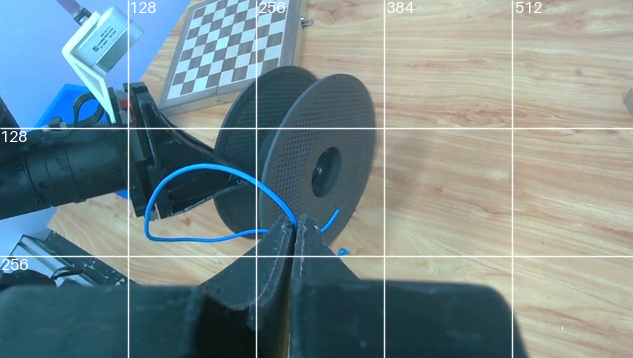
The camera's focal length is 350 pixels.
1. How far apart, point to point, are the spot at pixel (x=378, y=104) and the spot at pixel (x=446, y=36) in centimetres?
14.0 cm
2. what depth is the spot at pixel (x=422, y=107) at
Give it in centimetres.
47.5 cm
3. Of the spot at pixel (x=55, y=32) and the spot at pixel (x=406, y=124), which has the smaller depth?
the spot at pixel (x=406, y=124)
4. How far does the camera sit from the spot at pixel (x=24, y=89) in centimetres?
63.4 cm
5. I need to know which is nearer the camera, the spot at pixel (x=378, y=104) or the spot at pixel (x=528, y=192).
the spot at pixel (x=528, y=192)
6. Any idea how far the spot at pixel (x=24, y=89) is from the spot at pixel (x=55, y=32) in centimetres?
12.5 cm
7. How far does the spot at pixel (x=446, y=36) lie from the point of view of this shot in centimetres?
51.2 cm
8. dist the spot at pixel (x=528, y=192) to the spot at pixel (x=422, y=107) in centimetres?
16.8 cm
